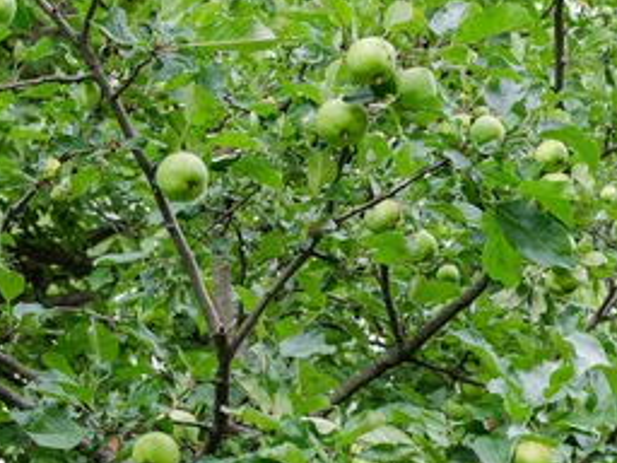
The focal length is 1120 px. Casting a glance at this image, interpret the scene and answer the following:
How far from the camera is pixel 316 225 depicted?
2.27 metres

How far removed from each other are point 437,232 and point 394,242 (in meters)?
0.78

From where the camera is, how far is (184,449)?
8.65 ft

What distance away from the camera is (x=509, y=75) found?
2036 mm

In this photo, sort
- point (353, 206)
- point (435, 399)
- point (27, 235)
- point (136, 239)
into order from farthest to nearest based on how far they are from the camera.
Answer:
point (27, 235) > point (136, 239) > point (435, 399) > point (353, 206)

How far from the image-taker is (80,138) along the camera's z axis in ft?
8.09

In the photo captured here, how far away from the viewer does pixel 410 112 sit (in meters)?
2.01

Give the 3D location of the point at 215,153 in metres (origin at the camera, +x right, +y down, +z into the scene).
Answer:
(-0.24, -0.21, 3.01)

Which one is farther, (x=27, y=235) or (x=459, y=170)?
(x=27, y=235)

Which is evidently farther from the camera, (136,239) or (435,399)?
(136,239)

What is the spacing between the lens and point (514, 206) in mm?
1918

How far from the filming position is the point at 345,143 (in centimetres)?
204

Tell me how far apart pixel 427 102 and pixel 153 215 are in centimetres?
99

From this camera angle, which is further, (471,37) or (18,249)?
(18,249)

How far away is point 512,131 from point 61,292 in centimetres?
344

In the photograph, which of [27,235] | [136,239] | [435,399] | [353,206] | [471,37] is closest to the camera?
[471,37]

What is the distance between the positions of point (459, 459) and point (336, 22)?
0.79m

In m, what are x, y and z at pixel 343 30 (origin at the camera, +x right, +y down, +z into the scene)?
(0.06, -0.36, 2.01)

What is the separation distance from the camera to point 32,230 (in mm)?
5319

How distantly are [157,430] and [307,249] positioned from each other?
1.65 ft

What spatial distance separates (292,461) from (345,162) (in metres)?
0.78

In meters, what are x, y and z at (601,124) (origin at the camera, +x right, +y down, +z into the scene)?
(0.91, -0.33, 3.40)

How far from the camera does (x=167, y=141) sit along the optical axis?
235 cm
